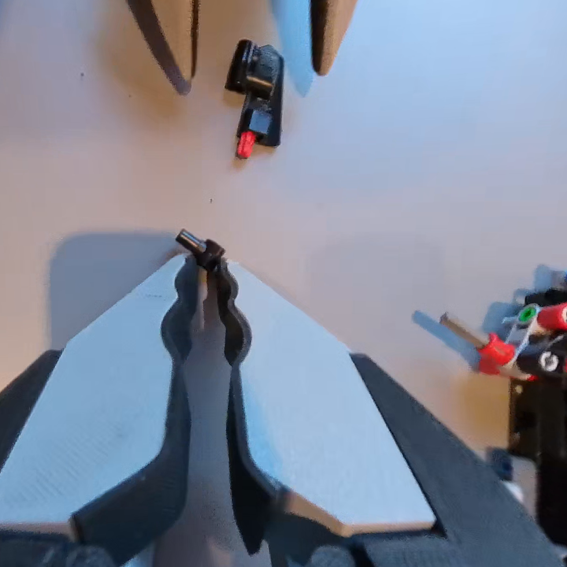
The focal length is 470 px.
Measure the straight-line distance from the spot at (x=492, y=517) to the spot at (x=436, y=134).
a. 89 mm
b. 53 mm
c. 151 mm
c
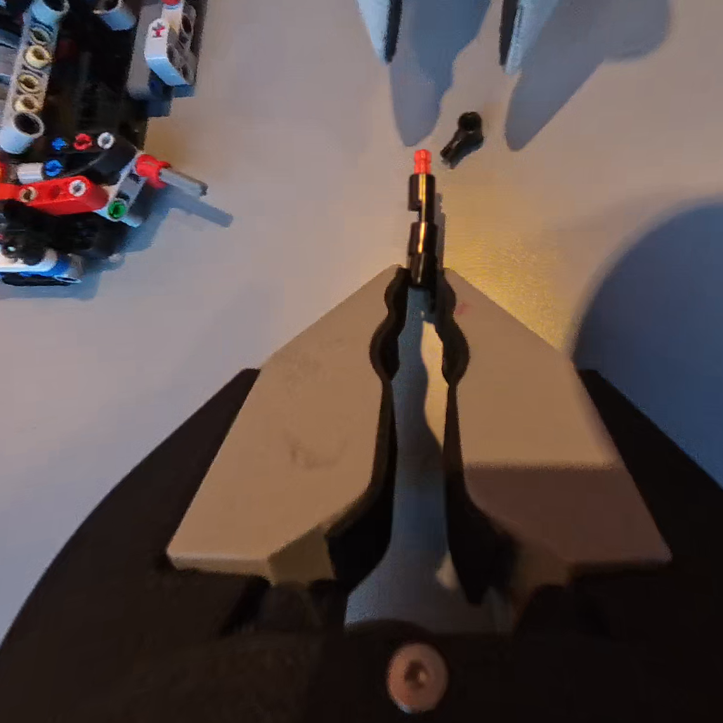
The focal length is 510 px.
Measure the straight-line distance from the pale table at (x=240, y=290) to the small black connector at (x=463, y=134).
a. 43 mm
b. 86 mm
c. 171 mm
b
